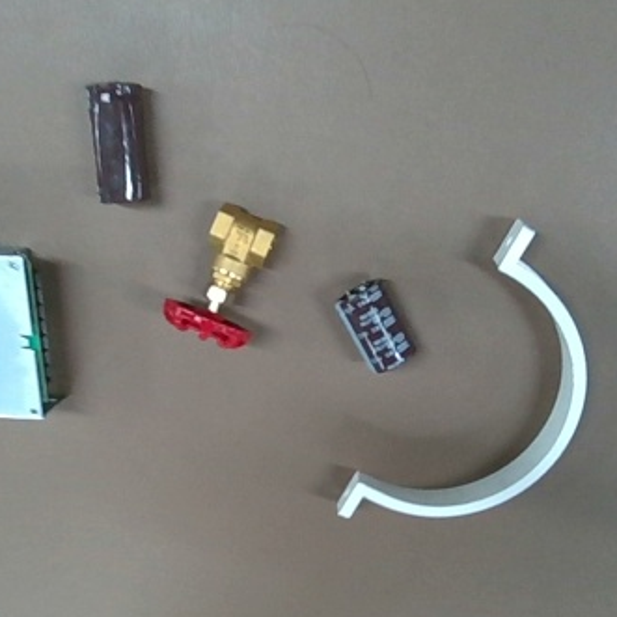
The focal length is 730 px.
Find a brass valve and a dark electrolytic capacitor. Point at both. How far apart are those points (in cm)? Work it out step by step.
Brass valve: at (245, 239), depth: about 39.5 cm
Dark electrolytic capacitor: at (116, 103), depth: about 37.9 cm
Gap across the image: about 9.6 cm
Depth gap = 39.5 - 37.9 = 1.6 cm
Total distance = sqrt(gap across the image^2 + depth gap^2) = sqrt(9.6^2 + 1.6^2) = 9.7 cm
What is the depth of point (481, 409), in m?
0.434
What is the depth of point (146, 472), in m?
0.478
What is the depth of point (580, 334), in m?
0.411
